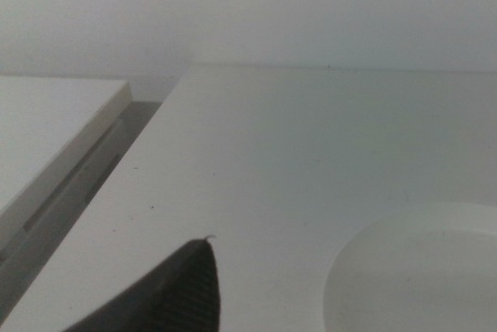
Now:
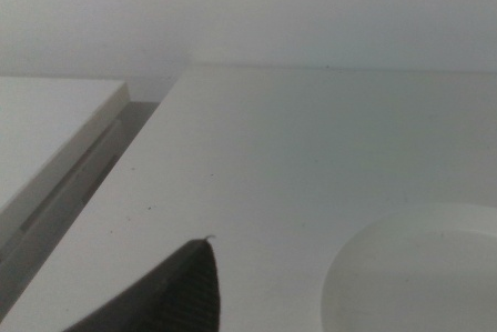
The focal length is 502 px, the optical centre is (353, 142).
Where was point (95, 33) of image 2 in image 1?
[98, 33]
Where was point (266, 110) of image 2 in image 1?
[269, 110]
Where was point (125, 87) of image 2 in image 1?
[128, 86]
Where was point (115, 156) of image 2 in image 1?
[118, 155]
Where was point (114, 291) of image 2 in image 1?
[116, 290]
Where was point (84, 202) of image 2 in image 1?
[87, 201]
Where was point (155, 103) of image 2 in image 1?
[158, 103]
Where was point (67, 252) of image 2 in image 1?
[69, 251]
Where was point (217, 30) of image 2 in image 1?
[220, 30]
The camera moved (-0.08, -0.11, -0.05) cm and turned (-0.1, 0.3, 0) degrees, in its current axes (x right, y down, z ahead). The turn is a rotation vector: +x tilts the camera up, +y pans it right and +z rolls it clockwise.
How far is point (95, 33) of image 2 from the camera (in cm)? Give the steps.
Match in image 1: (98, 33)
Lens distortion: small
Without the rotation = (98, 33) rotated by (0.1, -0.3, 0) degrees = (95, 32)
Shift in y = 32 - 33 = -1 px, too small to triangulate
Depth ~ 60.3 cm
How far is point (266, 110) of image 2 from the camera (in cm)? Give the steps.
Match in image 1: (269, 110)
Lens distortion: small
Without the rotation = (269, 110) rotated by (0.1, -0.3, 0) degrees = (266, 109)
Shift in y = 109 - 110 = -1 px, too small to triangulate
Depth ~ 52.4 cm
